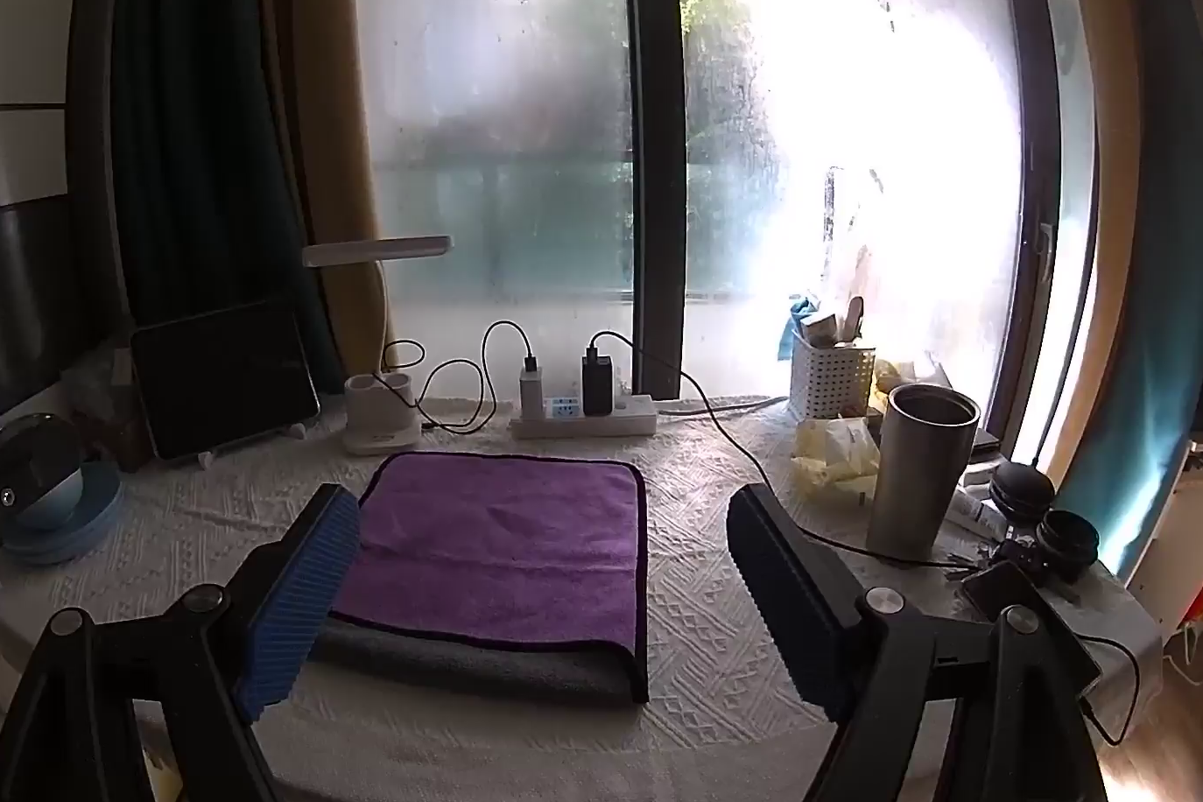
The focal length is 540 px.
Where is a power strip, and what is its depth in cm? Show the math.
Position in the image: (636, 421)
Opposite edges: (510, 421), (657, 415)
Size in the image = √((657 - 510)² + (421 - 415)²) = 147 px
Physical size ≈ 19.0 cm
Distance = focal length · physical size / size in the image = 540 · 19.0 / 147 = 69.8 cm
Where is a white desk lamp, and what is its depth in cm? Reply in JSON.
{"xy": [383, 417], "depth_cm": 68.4}
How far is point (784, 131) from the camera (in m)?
0.746
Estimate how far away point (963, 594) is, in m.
0.324
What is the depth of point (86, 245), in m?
0.595
